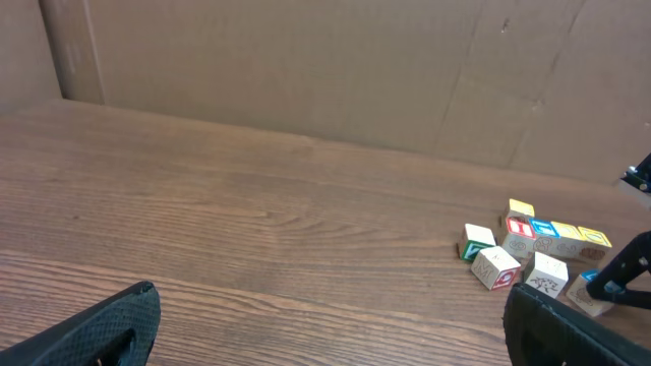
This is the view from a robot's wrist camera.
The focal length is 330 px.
The pale block at (x=595, y=306) is at a depth of 12.8 inches.
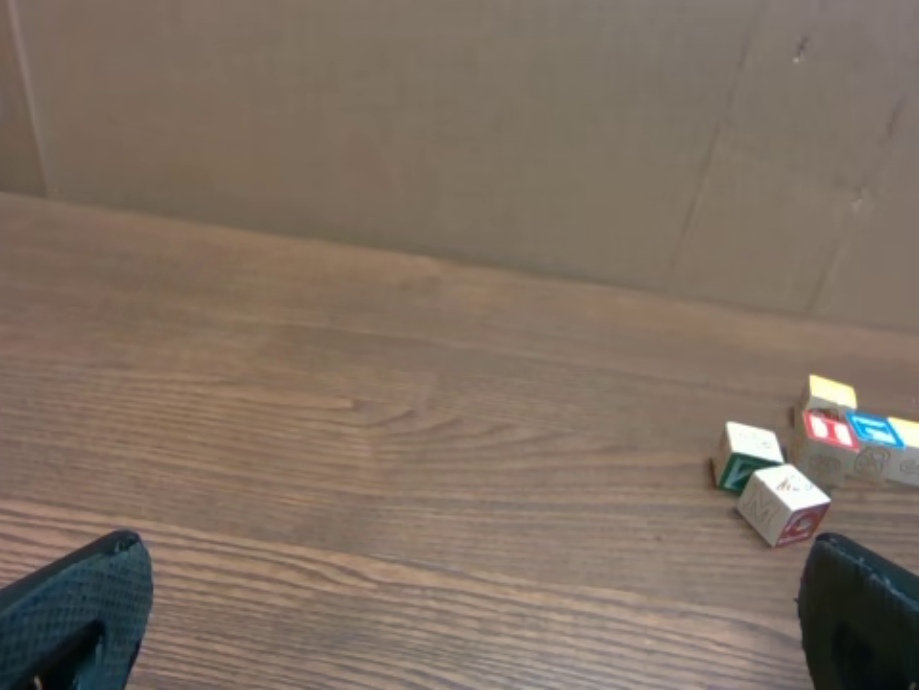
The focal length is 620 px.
The pale block at (x=828, y=443) is at a depth of 15.0 inches.
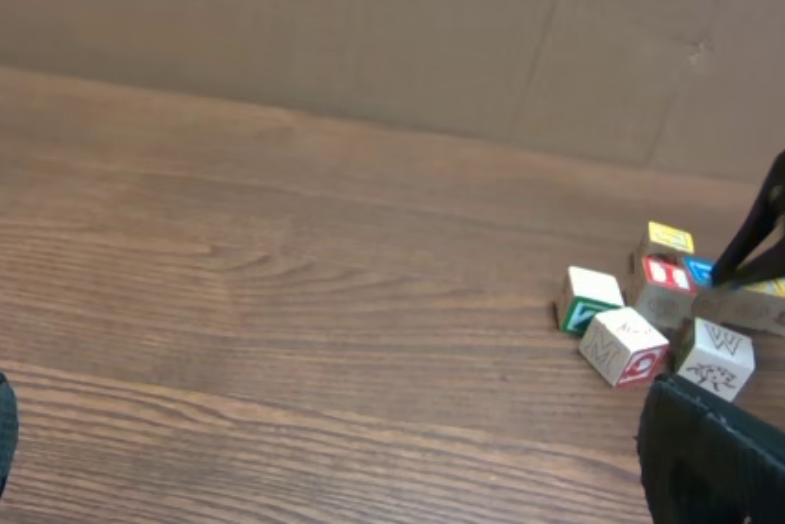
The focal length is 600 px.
The pale block at (x=714, y=361) is at a depth of 13.0 inches.
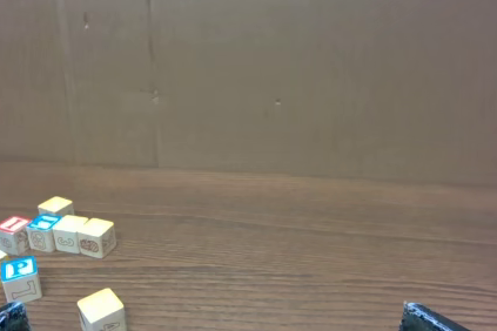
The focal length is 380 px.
The pale block at (x=20, y=277) is at a depth of 13.6 inches.
